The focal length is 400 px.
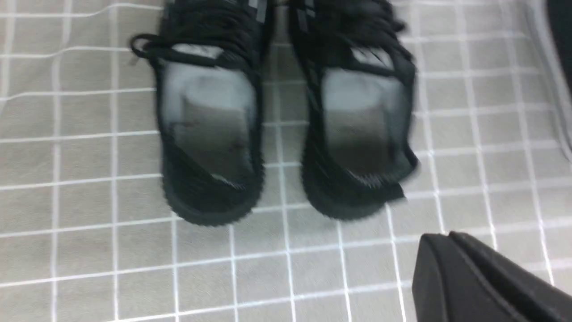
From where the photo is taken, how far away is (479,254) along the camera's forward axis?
4.02 inches

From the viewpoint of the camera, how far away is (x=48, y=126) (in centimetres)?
35.5

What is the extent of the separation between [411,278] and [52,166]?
330 mm

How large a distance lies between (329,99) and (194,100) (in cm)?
10.1

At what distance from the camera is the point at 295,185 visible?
0.37 meters

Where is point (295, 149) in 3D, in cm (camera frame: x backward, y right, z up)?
(-37.3, 0.7, 1.6)

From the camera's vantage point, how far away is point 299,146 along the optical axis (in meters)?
0.37

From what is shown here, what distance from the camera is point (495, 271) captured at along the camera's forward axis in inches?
3.76

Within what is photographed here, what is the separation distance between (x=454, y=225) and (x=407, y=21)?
0.20 metres

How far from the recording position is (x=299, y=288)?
35.2cm

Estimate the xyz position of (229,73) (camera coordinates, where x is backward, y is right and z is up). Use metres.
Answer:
(-0.295, -0.042, 0.067)

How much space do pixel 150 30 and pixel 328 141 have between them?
20.6 cm

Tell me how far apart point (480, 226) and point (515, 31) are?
0.659ft

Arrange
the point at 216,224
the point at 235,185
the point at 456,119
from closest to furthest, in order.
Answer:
the point at 235,185 → the point at 216,224 → the point at 456,119

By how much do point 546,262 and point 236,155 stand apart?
30.3cm

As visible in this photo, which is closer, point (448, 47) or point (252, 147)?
point (252, 147)

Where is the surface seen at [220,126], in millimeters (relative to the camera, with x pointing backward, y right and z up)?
(-304, -51, 30)

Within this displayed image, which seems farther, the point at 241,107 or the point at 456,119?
the point at 456,119

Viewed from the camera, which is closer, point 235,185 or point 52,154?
point 235,185

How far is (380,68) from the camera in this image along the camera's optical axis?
0.30 metres

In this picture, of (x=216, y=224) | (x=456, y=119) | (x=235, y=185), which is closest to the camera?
(x=235, y=185)

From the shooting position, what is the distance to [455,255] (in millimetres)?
101

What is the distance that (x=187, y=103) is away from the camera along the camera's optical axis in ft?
1.00
